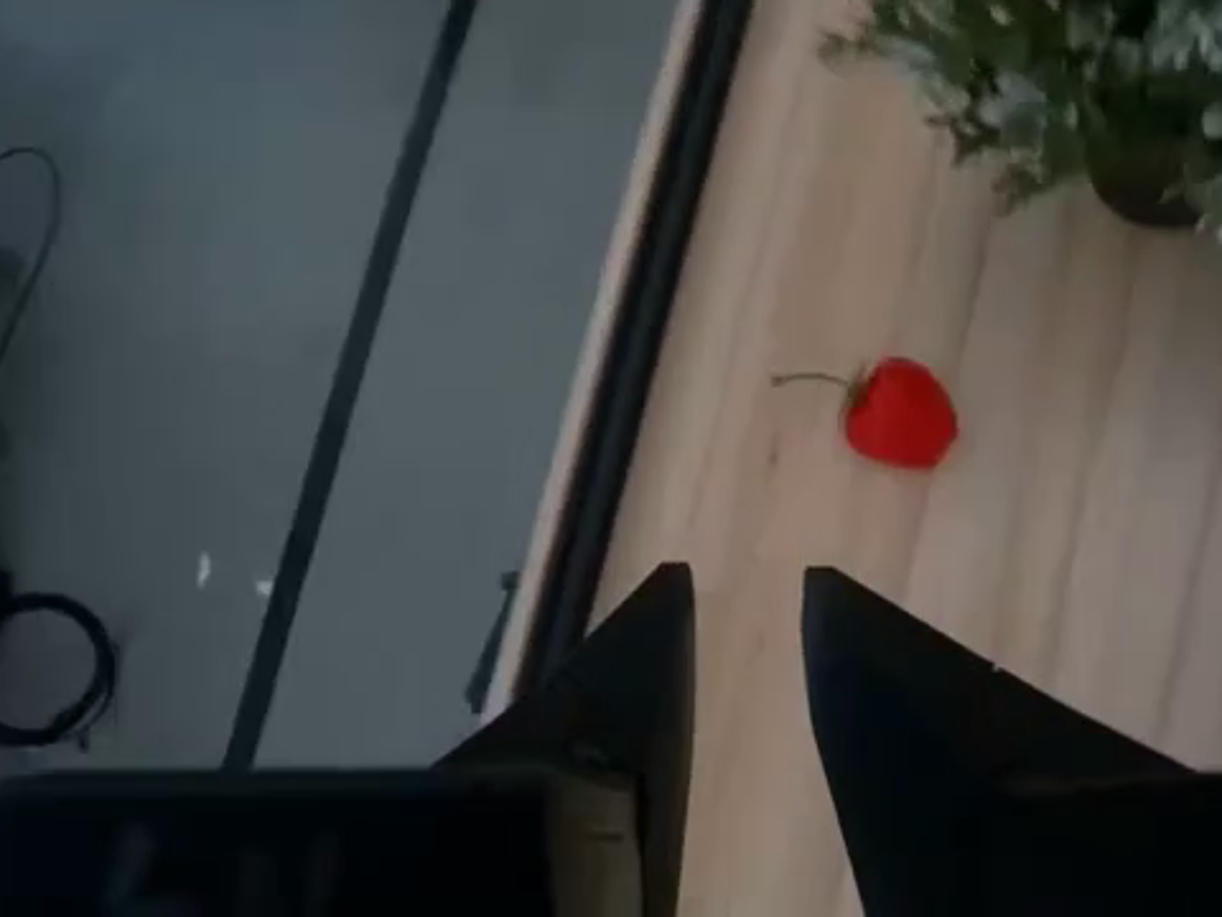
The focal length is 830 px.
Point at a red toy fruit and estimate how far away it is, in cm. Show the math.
Pixel: (899, 419)
Endpoints: (846, 432), (906, 360)
Size in pixels = √((906 − 846)² + (432 − 360)²) = 94 px
Real size ≈ 3.6 cm
Depth = focal length × real size / size in pixels = 830 × 3.6 / 94 = 31.8 cm
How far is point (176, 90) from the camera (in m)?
1.97
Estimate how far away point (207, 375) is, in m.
1.74
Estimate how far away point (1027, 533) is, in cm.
31.6
